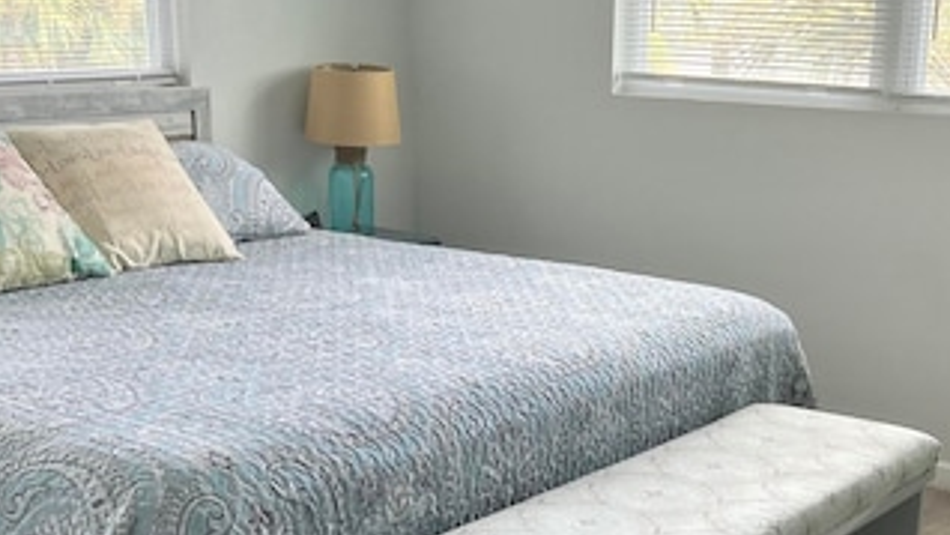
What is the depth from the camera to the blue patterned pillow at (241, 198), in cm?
382.0
